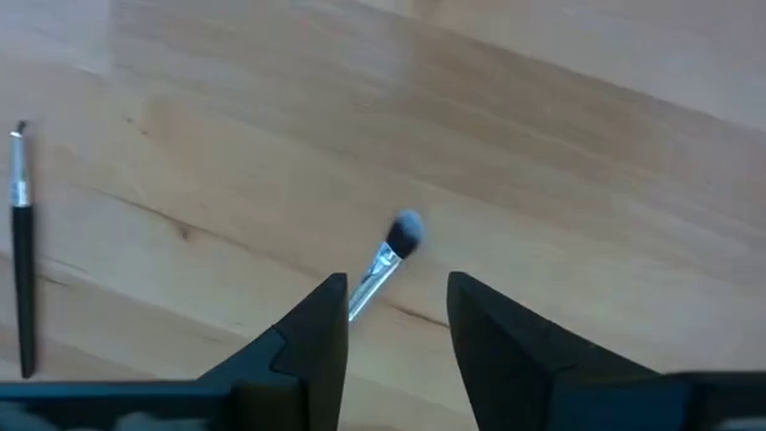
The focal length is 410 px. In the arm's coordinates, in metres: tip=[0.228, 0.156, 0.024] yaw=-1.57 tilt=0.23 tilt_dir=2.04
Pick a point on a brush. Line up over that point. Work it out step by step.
Brush: pixel (407, 232)
Spot straight below the gripper: (418, 232)
Offset right in the image ≈ -0.004 m
Offset up in the image ≈ -0.001 m
Image right, in the arm's axes = (cos(yaw), sin(yaw)) = (cos(-1.57), sin(-1.57)) = (0.001, -1.000)
Image up, in the arm's axes = (-sin(yaw), cos(yaw)) = (1.000, 0.001)
Move = offset right × image right + offset up × image up = -0.004 × (0.001, -1.000) + (-0.001) × (1.000, 0.001) = (-0.001, 0.004) m
New position = tip + move = (0.228, 0.156) + (-0.001, 0.004) = (0.227, 0.160) m
Length of the move = √((-0.001)² + 0.004²) = 0.004 m
Lined up before the move (within 0.02 m)? 0.004 < 0.02, so yes
